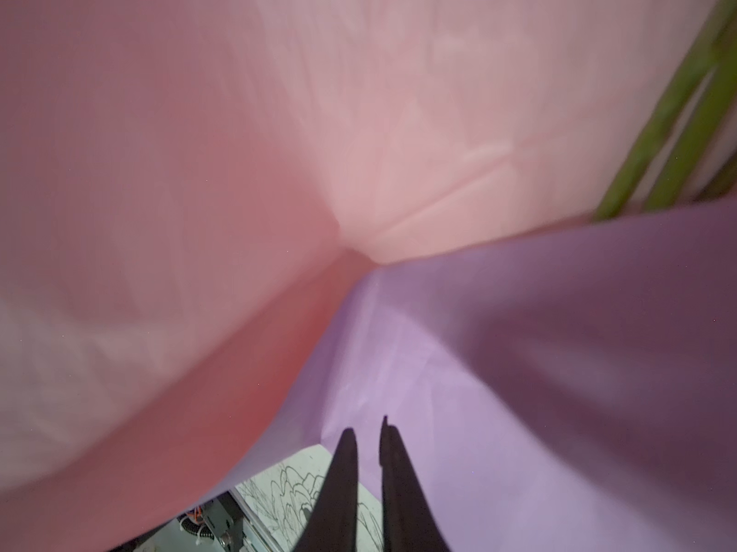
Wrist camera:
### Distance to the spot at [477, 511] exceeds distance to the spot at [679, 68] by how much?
Approximately 0.063 m.

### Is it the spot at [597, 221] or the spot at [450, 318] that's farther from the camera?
The spot at [450, 318].

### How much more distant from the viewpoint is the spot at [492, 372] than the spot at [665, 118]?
Approximately 0.040 m.

